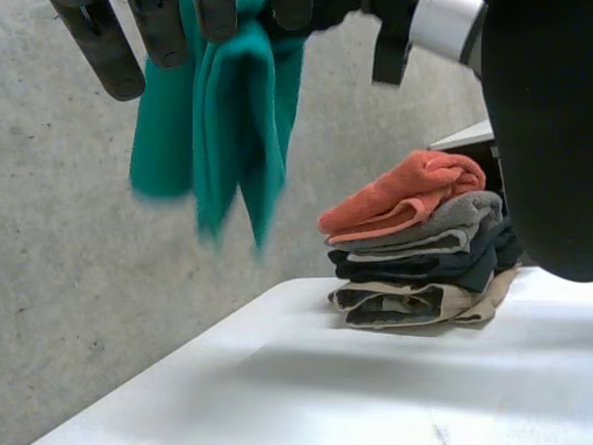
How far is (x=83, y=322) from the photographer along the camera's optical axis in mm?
685

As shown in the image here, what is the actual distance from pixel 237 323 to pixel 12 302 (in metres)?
0.361

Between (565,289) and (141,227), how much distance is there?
64.6cm

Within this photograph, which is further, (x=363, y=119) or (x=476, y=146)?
(x=476, y=146)

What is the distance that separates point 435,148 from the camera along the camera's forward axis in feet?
5.826

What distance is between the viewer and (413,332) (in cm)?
61.3

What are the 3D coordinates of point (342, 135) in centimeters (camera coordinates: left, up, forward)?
(-13.0, 24.7, 129.4)

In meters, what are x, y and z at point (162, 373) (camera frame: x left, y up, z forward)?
(0.204, -0.231, 0.715)

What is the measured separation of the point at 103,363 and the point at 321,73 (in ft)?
2.927

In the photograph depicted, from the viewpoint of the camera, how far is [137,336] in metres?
0.750

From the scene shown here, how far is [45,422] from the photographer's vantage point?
632mm

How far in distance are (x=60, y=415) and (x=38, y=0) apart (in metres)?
0.595

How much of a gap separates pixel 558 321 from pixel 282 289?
54.5 centimetres

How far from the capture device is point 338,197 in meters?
1.245

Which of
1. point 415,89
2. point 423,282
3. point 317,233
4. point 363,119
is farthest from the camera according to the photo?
point 415,89

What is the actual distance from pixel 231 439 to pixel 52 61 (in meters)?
0.583

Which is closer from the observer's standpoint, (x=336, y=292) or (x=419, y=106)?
(x=336, y=292)

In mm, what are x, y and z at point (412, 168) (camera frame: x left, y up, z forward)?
(-150, 70, 589)

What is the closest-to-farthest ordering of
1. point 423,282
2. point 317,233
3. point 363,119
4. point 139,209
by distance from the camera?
point 423,282 < point 139,209 < point 317,233 < point 363,119

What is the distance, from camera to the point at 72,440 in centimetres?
59.2

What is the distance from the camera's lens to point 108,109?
0.742 metres

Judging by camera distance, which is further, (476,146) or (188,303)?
(476,146)

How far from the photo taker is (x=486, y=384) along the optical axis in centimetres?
46.5
